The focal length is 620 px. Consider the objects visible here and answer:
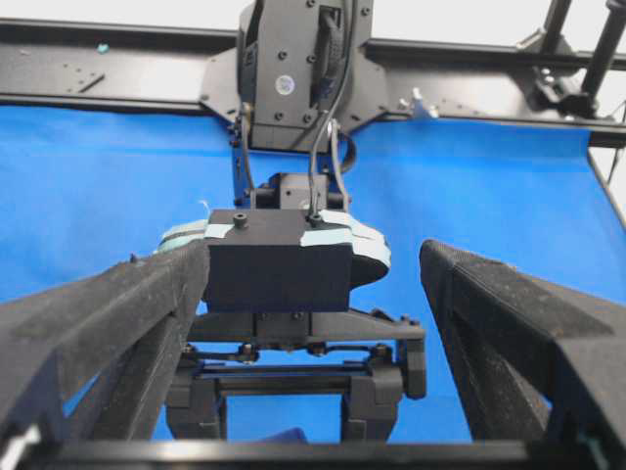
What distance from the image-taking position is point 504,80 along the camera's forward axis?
72.7 centimetres

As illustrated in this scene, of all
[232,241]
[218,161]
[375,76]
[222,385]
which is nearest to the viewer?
[232,241]

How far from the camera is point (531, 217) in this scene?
1.835 feet

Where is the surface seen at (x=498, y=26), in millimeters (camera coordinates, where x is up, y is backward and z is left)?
(274, -832, -263)

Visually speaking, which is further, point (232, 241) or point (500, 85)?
point (500, 85)

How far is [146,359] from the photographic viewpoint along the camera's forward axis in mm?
137

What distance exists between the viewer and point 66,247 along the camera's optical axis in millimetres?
504

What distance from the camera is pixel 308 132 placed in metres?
0.32

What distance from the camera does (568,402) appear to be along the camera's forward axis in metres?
0.09

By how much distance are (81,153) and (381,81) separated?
31.4 cm

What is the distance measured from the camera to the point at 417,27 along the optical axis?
0.82 metres

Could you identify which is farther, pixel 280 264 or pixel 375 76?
pixel 375 76

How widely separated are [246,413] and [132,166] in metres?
0.27

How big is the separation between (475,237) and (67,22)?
543 mm

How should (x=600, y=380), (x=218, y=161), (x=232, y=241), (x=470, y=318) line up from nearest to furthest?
(x=600, y=380), (x=470, y=318), (x=232, y=241), (x=218, y=161)

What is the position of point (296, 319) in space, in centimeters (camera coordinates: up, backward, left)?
(-3.8, -26.7, 0.2)

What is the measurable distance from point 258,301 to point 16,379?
0.14 metres

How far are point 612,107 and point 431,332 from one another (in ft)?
1.34

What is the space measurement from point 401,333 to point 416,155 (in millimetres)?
358

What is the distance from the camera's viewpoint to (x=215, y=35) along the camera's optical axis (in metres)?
0.74

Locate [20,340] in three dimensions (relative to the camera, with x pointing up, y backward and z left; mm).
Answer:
(-17, -95, 43)

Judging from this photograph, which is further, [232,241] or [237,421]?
[237,421]

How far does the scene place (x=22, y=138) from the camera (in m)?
0.59
